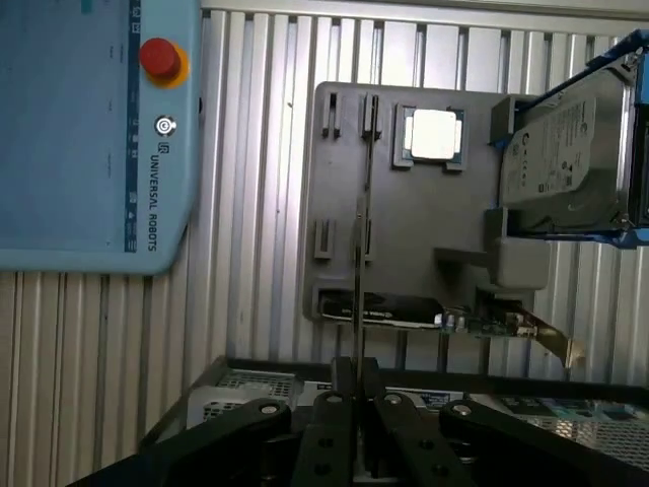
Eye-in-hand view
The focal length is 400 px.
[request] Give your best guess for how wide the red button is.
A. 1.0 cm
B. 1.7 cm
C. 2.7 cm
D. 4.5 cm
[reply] C.
